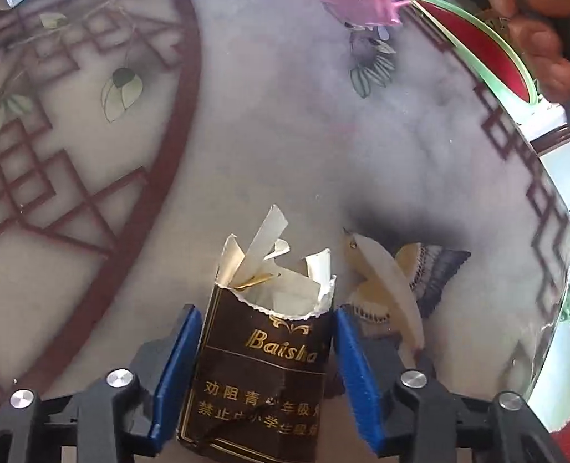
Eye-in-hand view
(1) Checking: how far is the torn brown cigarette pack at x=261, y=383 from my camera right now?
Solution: 10.1 cm
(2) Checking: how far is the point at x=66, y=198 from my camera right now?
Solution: 11.7 cm
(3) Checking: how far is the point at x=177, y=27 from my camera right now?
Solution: 16.3 cm
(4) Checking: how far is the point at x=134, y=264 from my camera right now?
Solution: 12.1 cm
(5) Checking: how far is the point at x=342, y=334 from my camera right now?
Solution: 10.7 cm
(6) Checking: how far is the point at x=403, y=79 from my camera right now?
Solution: 22.0 cm
